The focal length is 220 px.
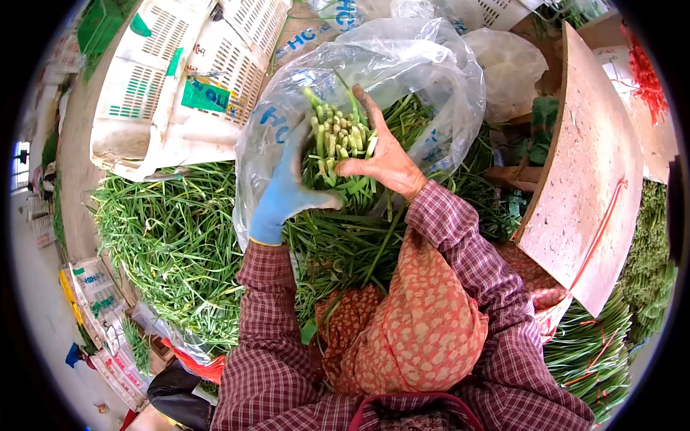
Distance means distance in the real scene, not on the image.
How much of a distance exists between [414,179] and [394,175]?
0.028 metres

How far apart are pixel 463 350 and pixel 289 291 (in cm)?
28.2

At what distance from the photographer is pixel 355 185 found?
0.282 m

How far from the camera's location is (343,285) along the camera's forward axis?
0.473 m

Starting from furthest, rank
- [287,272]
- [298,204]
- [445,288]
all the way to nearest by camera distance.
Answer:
[287,272], [298,204], [445,288]

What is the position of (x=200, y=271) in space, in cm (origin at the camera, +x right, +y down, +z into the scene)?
(-37.6, 15.6, 45.8)

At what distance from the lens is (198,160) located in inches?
15.96

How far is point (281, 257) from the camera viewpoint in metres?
0.319

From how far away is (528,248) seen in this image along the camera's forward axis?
182 mm

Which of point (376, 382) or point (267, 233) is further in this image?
point (267, 233)

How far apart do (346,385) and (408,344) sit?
7.82 inches

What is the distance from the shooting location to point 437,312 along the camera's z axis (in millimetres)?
178

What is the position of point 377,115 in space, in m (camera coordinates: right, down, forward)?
(0.040, -0.125, 0.270)

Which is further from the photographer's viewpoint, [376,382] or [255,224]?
[255,224]

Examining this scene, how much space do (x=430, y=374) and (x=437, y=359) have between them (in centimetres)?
1.7

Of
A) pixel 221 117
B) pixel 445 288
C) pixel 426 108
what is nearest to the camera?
pixel 445 288

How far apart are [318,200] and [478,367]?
31.3 centimetres

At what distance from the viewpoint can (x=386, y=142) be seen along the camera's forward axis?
0.897 ft

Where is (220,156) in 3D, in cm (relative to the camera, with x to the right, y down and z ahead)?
(-31.6, -13.4, 47.5)

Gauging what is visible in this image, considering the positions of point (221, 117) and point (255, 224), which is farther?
point (221, 117)

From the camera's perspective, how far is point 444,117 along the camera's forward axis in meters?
0.364

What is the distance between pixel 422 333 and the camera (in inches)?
6.60

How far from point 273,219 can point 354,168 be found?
0.133 meters
